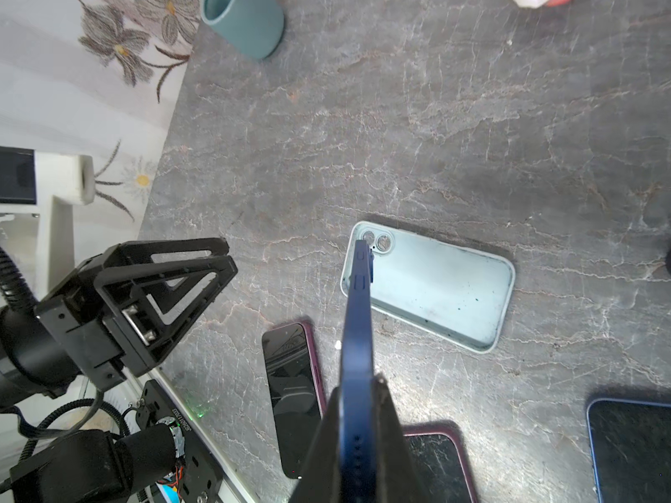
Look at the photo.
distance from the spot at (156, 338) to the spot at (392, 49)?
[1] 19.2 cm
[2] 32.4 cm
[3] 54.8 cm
2

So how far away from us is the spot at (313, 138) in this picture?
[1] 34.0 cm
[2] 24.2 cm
1

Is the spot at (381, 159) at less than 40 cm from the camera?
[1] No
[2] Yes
2

